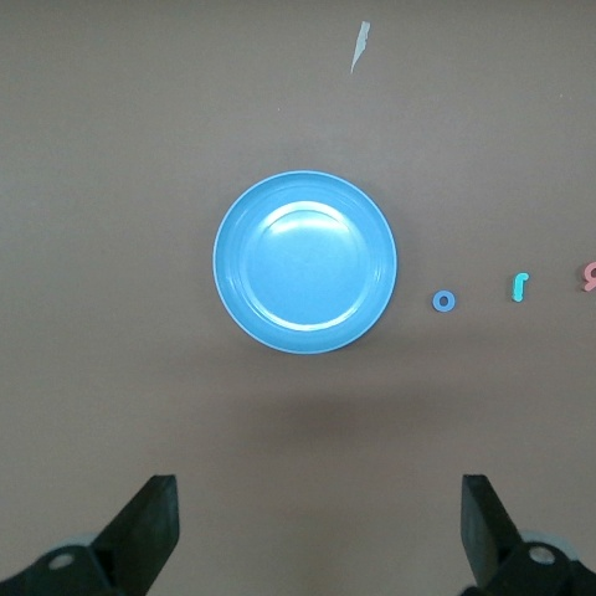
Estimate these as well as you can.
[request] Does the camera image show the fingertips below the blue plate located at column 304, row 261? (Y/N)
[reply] Y
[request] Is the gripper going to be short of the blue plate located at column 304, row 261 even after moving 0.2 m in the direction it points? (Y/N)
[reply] Y
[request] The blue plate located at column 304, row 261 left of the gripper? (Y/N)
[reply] Y
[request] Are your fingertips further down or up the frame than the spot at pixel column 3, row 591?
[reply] up
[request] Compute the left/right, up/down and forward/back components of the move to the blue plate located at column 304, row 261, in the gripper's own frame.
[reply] left: 0.042 m, up: 0.076 m and forward: 0.381 m
